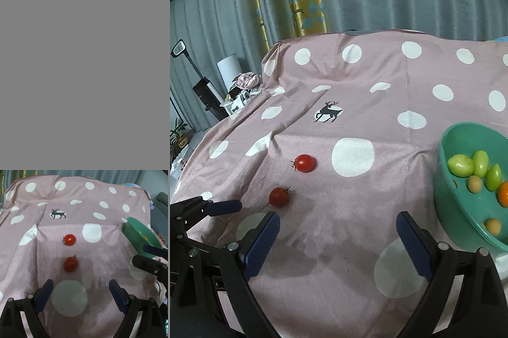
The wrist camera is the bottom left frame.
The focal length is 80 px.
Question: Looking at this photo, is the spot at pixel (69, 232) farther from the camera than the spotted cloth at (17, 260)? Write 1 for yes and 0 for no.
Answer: 1

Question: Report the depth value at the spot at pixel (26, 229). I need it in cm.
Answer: 20.1 cm.

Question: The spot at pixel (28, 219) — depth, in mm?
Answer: 232 mm.

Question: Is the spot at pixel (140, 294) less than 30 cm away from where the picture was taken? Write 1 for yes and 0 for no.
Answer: 1

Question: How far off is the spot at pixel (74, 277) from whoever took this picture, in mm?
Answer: 154 mm.

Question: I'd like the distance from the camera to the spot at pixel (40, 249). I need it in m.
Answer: 0.166 m.

